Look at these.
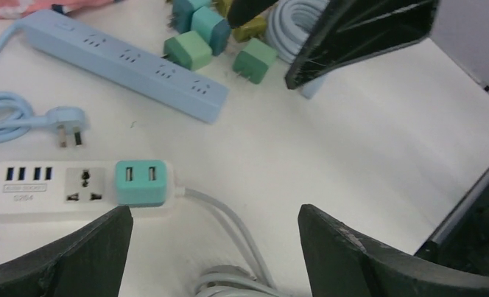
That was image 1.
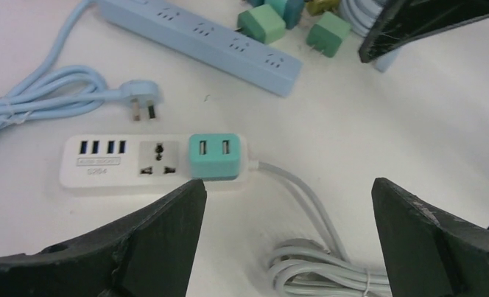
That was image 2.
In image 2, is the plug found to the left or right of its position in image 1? Right.
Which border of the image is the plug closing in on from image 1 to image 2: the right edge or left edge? Right edge.
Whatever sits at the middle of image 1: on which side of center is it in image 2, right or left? Right.
